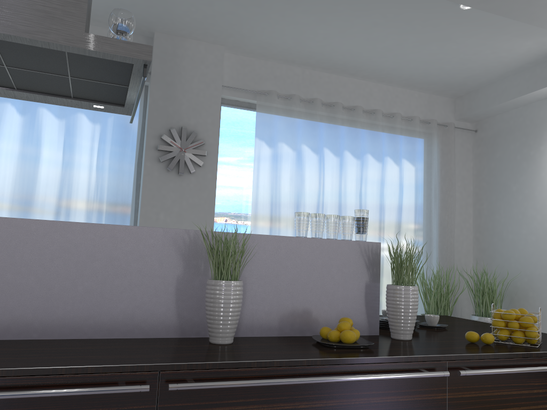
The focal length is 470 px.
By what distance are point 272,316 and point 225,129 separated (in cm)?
362

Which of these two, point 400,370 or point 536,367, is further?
point 536,367

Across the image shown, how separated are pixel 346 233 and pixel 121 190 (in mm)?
3078

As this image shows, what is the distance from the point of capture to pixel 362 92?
597cm

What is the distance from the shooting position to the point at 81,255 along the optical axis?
1.85 metres

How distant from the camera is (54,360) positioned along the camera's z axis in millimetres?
1445

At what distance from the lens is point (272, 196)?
5.30 meters

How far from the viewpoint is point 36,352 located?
5.07 feet

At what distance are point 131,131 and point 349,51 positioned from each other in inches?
97.9

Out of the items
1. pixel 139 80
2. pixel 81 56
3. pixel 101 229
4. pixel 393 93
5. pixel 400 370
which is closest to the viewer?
pixel 400 370

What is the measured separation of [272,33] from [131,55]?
3094 mm

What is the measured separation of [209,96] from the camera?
16.7 ft

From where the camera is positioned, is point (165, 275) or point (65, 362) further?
point (165, 275)

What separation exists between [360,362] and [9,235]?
1.38m

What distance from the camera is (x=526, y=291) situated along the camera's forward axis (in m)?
5.52

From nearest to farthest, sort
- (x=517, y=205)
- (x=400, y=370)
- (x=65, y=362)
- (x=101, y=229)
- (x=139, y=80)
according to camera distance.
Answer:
(x=65, y=362) < (x=400, y=370) < (x=101, y=229) < (x=139, y=80) < (x=517, y=205)

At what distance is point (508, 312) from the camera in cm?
221

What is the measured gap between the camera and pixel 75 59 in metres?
2.13

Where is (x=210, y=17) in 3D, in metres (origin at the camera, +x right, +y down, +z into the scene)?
(-0.61, -1.82, 4.59)

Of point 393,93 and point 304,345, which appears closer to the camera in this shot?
point 304,345

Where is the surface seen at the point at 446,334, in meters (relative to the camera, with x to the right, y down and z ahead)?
(0.88, 0.66, 2.42)

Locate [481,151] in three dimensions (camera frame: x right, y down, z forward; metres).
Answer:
(2.79, -0.71, 6.37)

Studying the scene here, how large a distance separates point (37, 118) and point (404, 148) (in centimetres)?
422
